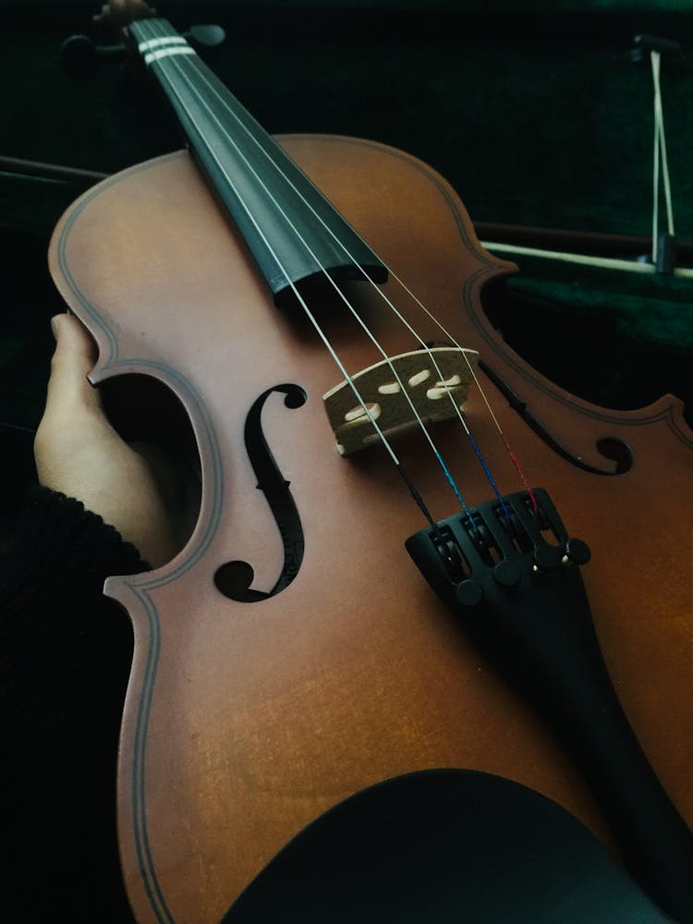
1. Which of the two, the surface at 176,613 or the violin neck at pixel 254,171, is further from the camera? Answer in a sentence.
The violin neck at pixel 254,171 is farther.
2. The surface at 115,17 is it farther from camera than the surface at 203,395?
Yes.
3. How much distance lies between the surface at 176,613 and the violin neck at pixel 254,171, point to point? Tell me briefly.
Roughly 288 mm in a straight line.
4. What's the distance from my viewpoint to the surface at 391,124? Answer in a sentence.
I'd estimate 791 mm.
